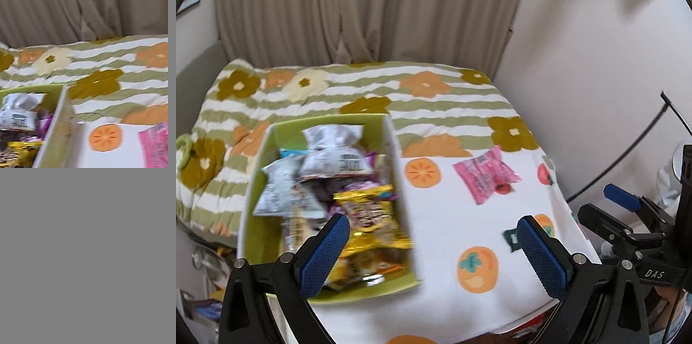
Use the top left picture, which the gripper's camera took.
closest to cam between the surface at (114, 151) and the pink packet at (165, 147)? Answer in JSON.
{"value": "pink packet at (165, 147)"}

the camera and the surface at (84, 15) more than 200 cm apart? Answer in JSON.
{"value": false}

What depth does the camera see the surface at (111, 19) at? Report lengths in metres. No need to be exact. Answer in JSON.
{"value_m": 1.36}

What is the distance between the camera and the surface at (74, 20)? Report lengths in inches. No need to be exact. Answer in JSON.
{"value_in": 56}

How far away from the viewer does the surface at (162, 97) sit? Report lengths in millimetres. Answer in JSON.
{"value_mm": 764}

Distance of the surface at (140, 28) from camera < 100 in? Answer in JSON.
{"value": true}

